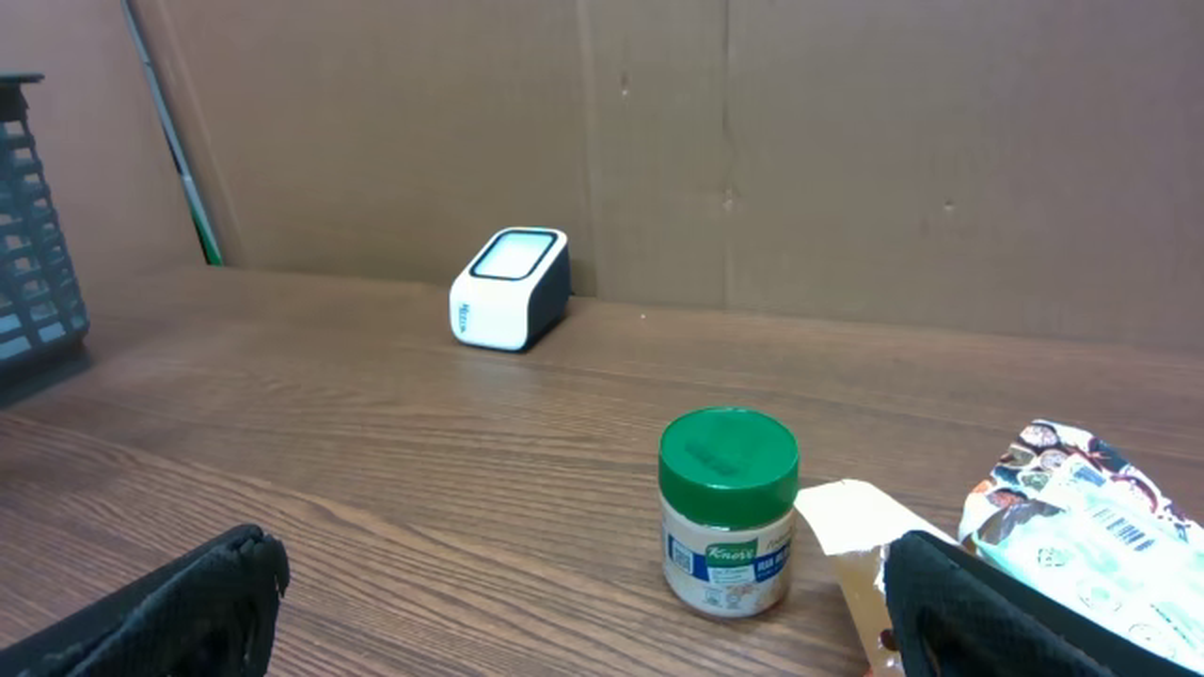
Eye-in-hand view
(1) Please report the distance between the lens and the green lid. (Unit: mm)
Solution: 286 millimetres
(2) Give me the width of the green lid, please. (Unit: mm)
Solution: 60 millimetres
